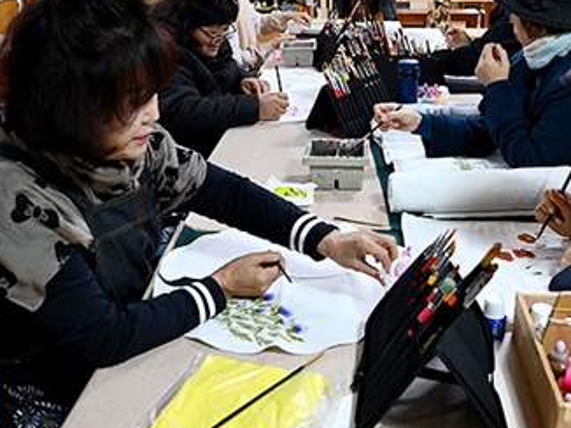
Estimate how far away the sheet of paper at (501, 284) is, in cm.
138.5
